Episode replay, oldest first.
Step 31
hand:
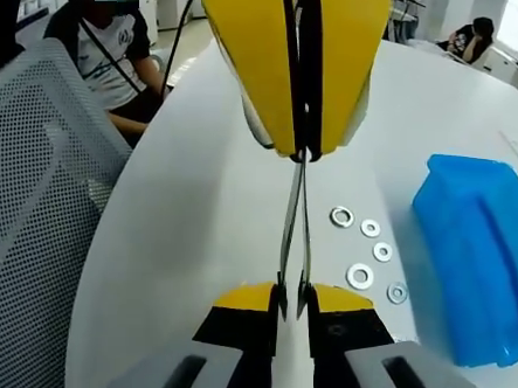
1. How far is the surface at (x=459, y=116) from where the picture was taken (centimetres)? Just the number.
30.0
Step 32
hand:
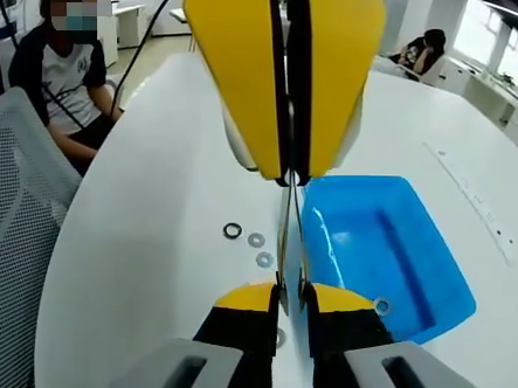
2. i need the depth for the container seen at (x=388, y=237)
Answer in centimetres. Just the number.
24.0
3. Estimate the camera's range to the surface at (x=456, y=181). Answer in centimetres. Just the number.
32.5
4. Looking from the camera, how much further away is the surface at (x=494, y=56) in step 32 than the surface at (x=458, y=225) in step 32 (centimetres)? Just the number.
240.1
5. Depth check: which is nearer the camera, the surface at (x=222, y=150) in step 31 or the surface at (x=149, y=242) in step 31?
surface at (x=149, y=242) in step 31
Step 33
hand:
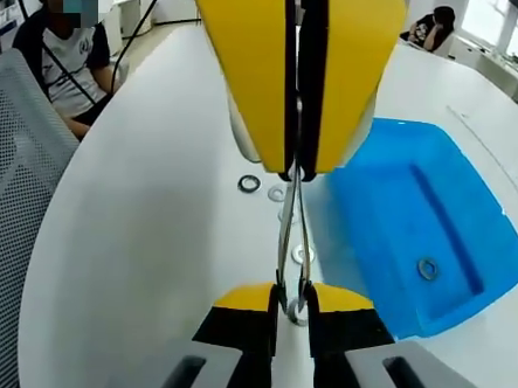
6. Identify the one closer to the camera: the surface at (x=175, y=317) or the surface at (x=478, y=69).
surface at (x=175, y=317)
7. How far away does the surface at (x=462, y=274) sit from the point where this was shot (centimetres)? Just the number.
14.0
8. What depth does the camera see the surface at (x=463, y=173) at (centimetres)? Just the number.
15.6
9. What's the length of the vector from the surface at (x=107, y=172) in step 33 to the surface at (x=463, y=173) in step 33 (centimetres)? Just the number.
32.3
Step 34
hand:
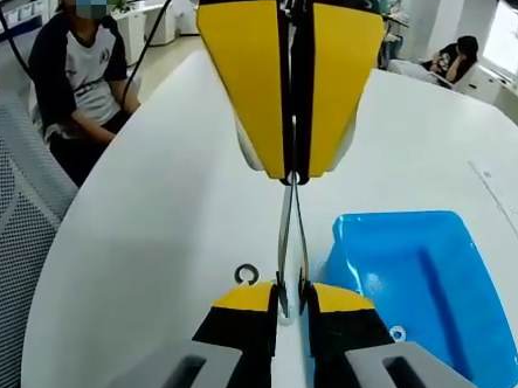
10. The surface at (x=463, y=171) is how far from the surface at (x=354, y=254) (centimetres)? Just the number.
27.8
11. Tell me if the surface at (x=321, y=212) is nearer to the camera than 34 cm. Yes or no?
yes
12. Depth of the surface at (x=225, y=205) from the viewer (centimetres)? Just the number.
23.6
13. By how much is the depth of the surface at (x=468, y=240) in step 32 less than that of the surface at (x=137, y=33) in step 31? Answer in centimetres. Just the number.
42.0
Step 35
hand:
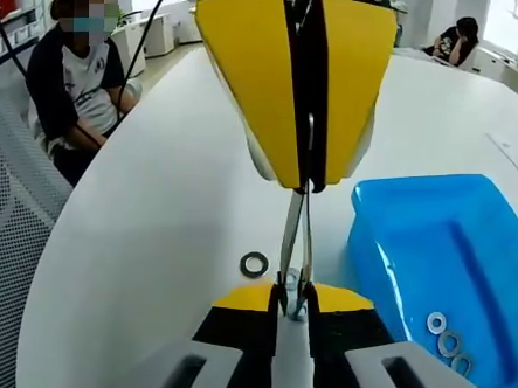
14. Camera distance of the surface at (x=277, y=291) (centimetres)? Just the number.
9.9
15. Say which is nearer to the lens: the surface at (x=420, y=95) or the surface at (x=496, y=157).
surface at (x=496, y=157)
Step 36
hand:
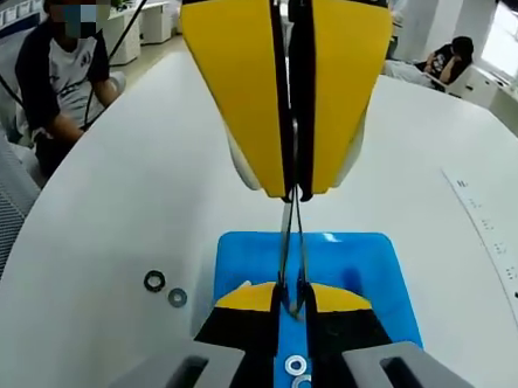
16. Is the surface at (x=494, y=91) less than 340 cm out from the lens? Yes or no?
yes
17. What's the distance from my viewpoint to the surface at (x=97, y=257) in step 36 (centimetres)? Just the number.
19.0
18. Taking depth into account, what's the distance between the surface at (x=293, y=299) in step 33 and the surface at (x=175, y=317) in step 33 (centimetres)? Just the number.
7.5
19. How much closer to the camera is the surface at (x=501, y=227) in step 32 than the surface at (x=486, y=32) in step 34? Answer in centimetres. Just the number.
179.6
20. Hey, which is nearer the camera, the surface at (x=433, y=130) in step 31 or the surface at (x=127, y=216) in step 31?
surface at (x=127, y=216) in step 31
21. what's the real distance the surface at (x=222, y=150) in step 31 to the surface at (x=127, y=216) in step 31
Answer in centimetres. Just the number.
10.9
